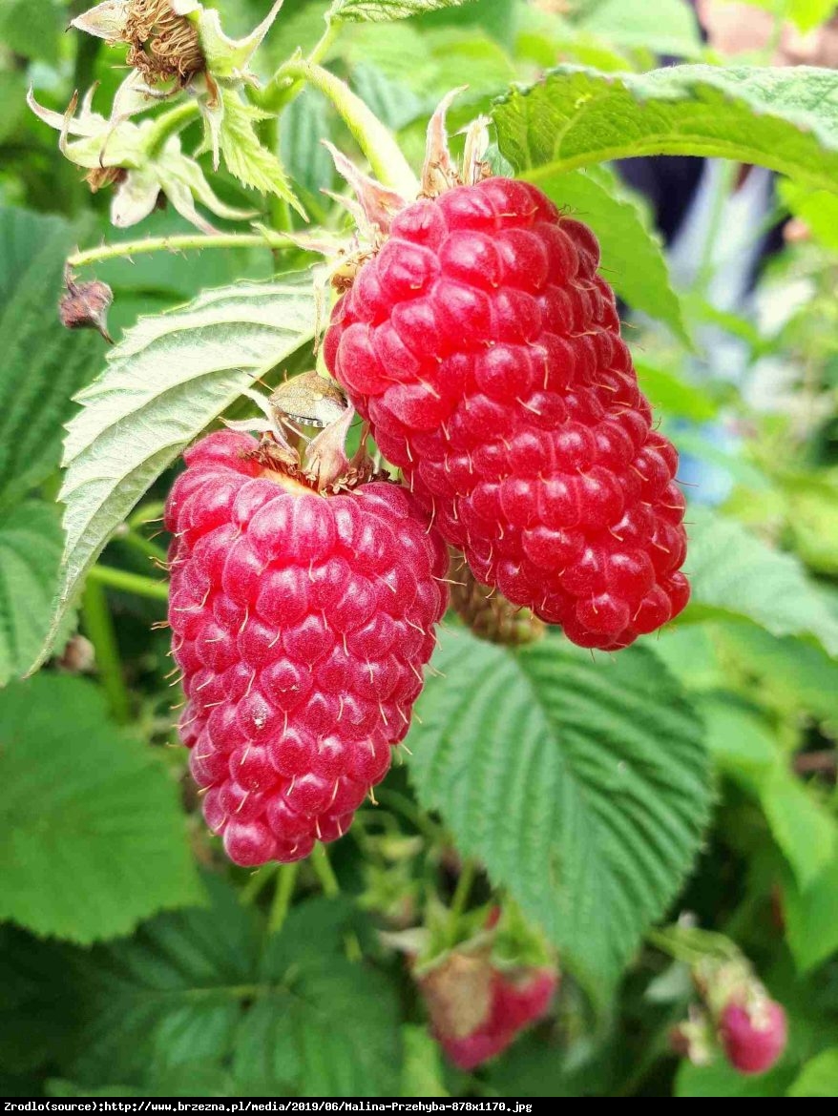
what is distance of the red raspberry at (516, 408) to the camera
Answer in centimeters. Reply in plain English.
Seen from the camera, the red raspberry at (516, 408) lies at a depth of 11.8 cm.
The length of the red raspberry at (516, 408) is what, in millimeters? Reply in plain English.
Tip to tip, the red raspberry at (516, 408) measures about 38 mm.
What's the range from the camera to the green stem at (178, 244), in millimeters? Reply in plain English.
In this image, the depth of the green stem at (178, 244) is roughly 132 mm.
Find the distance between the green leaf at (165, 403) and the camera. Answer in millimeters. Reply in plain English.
Seen from the camera, the green leaf at (165, 403) lies at a depth of 125 mm.
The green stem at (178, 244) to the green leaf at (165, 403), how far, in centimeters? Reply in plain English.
The estimated distance from the green leaf at (165, 403) to the green stem at (178, 244) is 1.6 cm.
